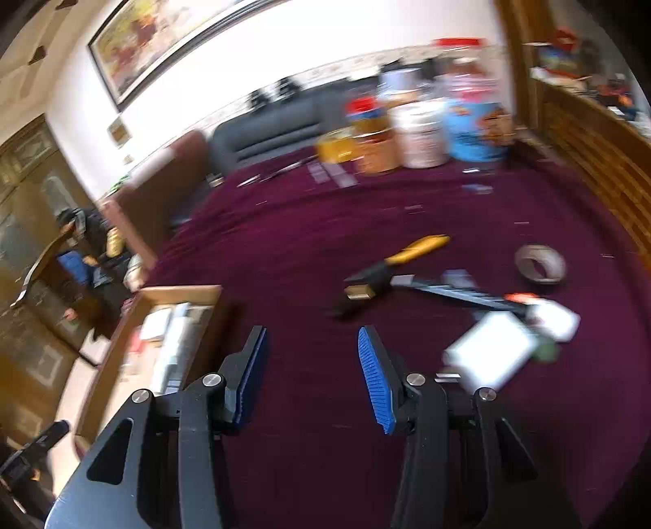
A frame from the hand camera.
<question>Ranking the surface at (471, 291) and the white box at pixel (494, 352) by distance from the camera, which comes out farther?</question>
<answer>The surface at (471, 291), it's more distant.</answer>
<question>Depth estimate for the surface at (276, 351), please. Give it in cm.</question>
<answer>I'd estimate 23.9 centimeters.</answer>
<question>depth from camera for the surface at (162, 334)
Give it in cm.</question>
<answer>28.7 centimeters or so.</answer>
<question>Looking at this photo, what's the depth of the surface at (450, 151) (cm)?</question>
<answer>Looks like 34.9 centimeters.</answer>
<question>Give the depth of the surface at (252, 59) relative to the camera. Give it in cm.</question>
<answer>About 112.7 centimeters from the camera.</answer>
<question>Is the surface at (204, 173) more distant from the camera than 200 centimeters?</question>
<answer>Nope.</answer>
